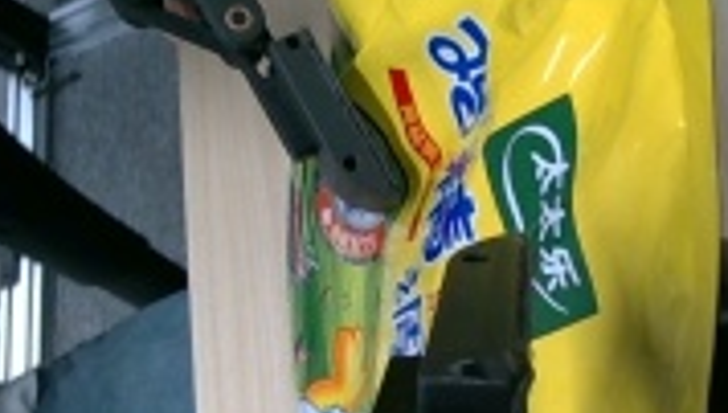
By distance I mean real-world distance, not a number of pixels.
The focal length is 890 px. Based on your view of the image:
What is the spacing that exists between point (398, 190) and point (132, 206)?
1167 millimetres

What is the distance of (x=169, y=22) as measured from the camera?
19.5 centimetres

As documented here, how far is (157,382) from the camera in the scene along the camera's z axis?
0.43 meters

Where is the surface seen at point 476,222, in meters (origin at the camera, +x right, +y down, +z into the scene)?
(0.018, 0.003, 0.139)

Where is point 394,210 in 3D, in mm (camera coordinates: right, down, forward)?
(7, 1, 187)

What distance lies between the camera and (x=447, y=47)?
6.45 inches

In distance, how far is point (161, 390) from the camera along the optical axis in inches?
16.86

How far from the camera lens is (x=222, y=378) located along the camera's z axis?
305 mm

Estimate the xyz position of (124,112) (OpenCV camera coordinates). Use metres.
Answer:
(-0.335, -0.134, 1.371)

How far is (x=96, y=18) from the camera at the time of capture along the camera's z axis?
1.47m

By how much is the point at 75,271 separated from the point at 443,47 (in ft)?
1.58

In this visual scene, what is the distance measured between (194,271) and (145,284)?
312mm

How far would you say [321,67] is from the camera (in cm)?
18.6

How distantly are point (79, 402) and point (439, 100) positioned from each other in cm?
35.0

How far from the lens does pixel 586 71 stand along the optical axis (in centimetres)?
10.3

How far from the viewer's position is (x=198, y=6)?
19.2 centimetres
